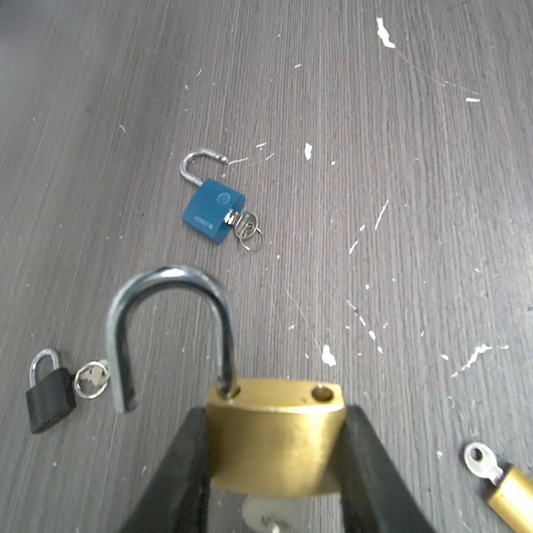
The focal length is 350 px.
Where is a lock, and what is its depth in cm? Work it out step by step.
Position in the image: (50, 396)
Opposite edges: (44, 349), (53, 425)
Size in the image = sqrt((53 - 44)^2 + (425 - 349)^2) = 77 px
True size: about 5.8 cm
Depth = focal length * true size / size in the image = 350 * 5.8 / 77 = 26.4 cm
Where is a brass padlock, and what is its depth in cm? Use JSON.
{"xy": [518, 500], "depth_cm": 15.3}
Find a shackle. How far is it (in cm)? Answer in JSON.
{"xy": [168, 277], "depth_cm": 8.2}
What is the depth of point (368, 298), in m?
0.213
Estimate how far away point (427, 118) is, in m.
0.244
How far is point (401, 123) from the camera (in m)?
0.249
